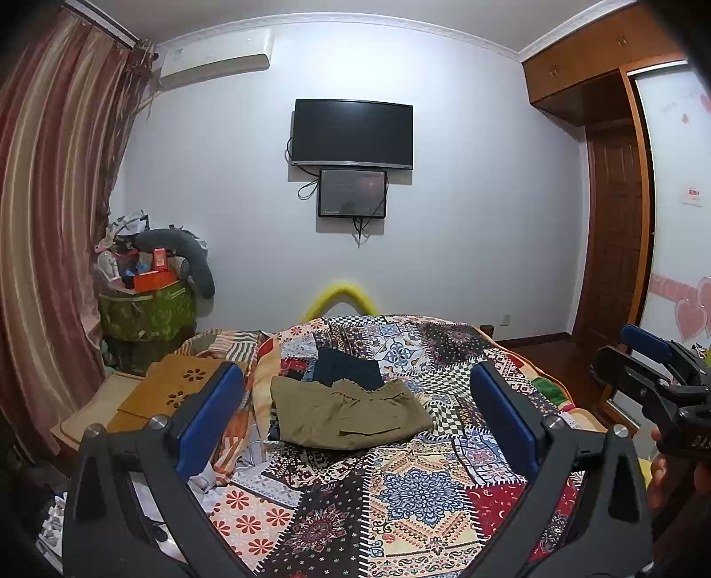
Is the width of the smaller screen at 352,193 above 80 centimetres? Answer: no
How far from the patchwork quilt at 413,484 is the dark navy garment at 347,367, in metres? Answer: 0.416 metres
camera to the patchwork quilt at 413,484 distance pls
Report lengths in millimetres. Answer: 329 millimetres
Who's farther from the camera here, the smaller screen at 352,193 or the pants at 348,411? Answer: the smaller screen
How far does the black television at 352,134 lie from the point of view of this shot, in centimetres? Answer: 143.8 centimetres
